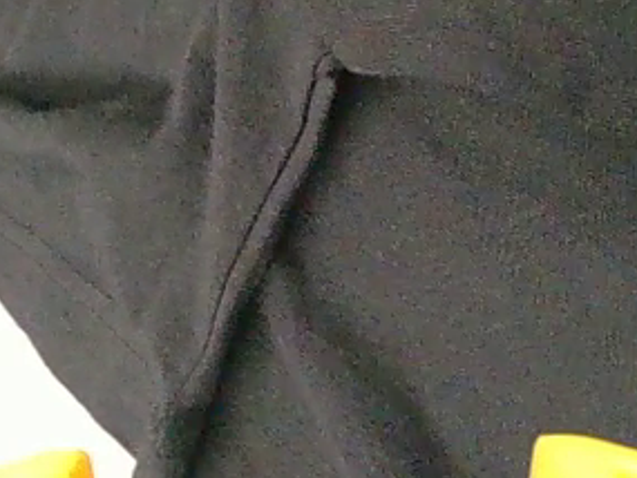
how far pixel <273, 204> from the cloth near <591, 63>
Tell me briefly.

The 3D distance between pixel <273, 204> and the cloth near <591, 63> comes to 3.1 inches.

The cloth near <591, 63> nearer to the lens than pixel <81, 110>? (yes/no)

yes

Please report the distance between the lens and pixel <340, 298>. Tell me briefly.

The camera is separated from pixel <340, 298> by 7.5 inches.

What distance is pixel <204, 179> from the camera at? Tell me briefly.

The estimated depth of pixel <204, 179> from the camera is 8.6 inches.

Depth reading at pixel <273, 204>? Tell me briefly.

Pixel <273, 204> has a depth from the camera of 7.8 inches.

